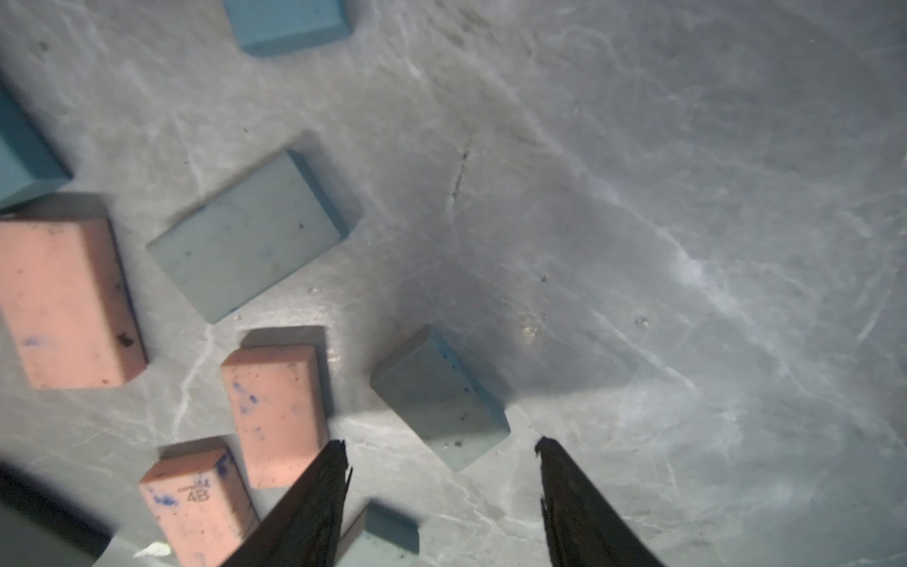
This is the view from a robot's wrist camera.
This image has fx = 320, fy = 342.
1. After a horizontal flip of the picture, which one should I tell a viewer is the leftmost, the grey eraser at column 437, row 398 or the pink eraser at column 277, row 413?
The grey eraser
2. Seen from the reverse side of a transparent slide of this photo, which side of the pink eraser at column 277, row 413 is the grey eraser at column 437, row 398 on: left or right?
Left
